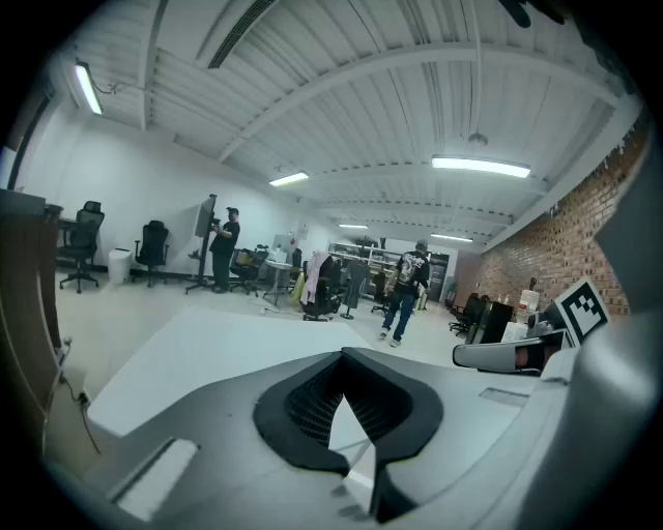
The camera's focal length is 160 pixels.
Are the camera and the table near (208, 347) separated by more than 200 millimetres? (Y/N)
Y
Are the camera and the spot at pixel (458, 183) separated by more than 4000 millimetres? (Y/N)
N
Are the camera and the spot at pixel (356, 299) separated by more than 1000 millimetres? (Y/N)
Y
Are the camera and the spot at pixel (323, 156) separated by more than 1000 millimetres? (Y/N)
Y
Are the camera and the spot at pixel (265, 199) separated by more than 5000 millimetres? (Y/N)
N
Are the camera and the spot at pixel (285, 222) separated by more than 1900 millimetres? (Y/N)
Y
